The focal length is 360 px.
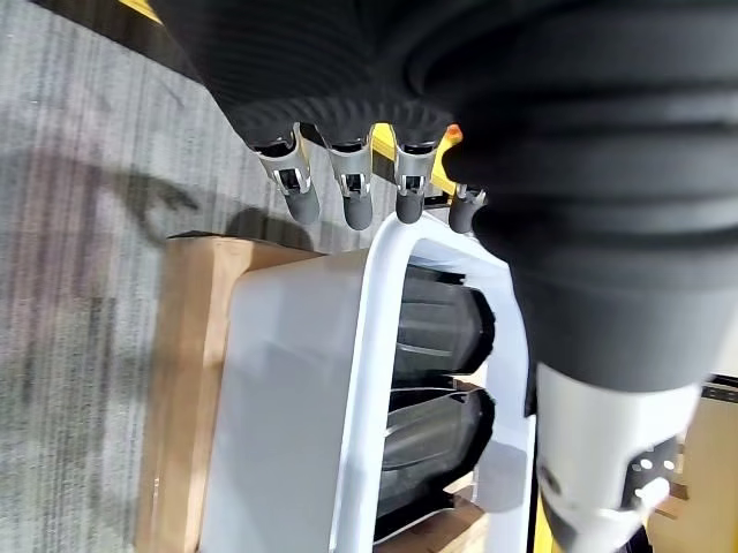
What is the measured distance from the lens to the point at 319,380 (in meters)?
0.316

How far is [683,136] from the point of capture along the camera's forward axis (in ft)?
0.143

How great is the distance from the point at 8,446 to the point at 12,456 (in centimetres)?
1.3

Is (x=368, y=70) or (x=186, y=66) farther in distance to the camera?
(x=186, y=66)

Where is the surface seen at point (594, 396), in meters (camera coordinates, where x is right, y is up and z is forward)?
(0.038, -0.017, 0.063)

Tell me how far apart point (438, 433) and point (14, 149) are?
0.601m

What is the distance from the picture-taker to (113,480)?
0.501 meters

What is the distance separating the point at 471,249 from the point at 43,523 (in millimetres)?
606

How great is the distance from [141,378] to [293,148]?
1.759 ft

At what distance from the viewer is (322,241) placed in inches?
31.93

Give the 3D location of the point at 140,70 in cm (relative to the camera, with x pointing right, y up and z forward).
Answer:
(-34.3, 33.0, 52.4)

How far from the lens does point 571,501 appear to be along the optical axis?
0.246 feet

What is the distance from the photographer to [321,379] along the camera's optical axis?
1.033ft

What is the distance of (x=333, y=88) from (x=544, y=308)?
0.060 m

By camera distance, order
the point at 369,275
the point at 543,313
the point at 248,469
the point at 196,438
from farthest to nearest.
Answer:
1. the point at 196,438
2. the point at 248,469
3. the point at 369,275
4. the point at 543,313

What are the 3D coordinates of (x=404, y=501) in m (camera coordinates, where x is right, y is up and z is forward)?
(0.030, -0.223, 0.396)

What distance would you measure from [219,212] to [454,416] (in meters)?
0.499

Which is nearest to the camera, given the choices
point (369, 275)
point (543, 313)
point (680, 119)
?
point (680, 119)

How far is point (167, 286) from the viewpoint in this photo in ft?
1.703

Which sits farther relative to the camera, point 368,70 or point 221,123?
point 221,123

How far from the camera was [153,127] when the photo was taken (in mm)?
539

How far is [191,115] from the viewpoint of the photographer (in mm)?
583

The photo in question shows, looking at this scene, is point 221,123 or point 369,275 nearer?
point 369,275
